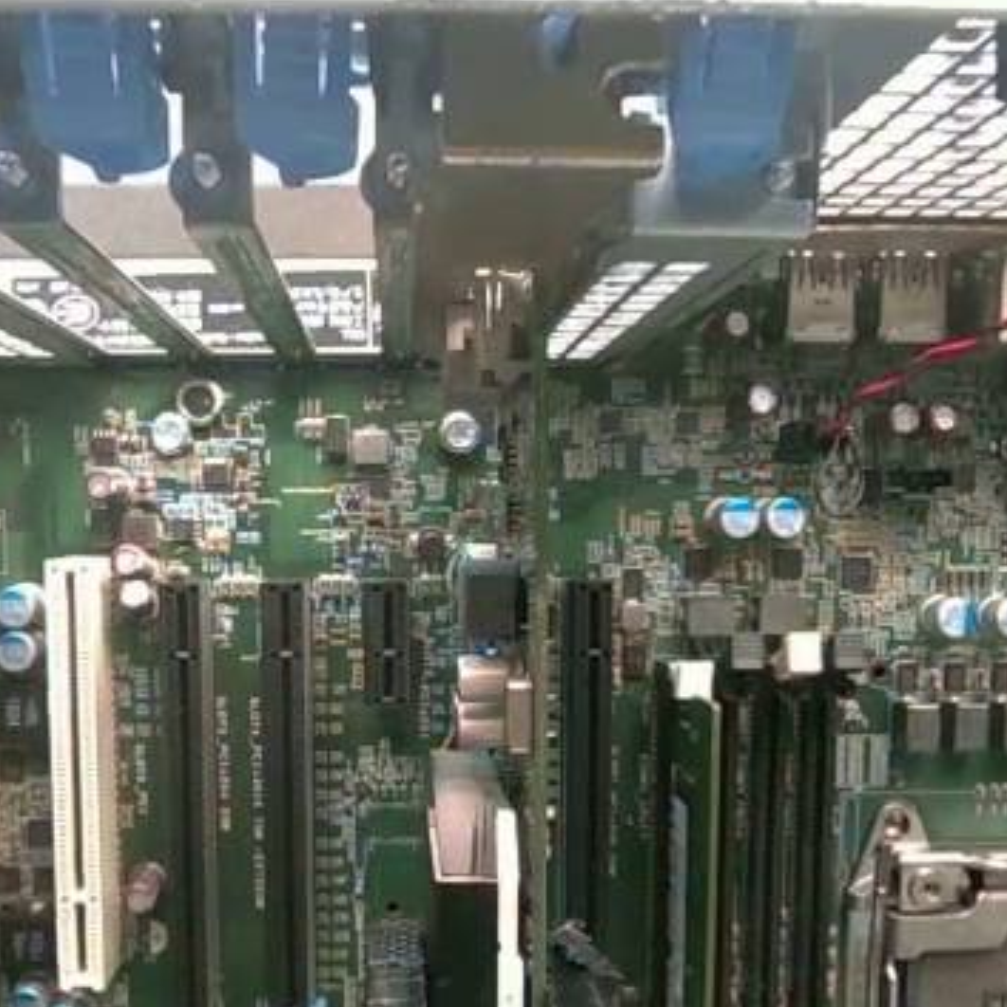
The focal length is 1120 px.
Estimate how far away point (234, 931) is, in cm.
23.5
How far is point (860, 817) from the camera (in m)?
0.237
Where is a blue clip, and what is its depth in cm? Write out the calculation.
Location: (92, 75)
Opposite edges: (26, 104), (161, 85)
Size in pixels = sqrt((161 - 26)**2 + (104 - 85)**2) = 136 px
Actual size ~ 1.3 cm
Depth = focal length * actual size / size in pixels = 1120 * 1.3 / 136 = 10.7 cm
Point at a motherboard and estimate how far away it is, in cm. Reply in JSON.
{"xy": [376, 487], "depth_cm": 22.9}
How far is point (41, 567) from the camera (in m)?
0.228
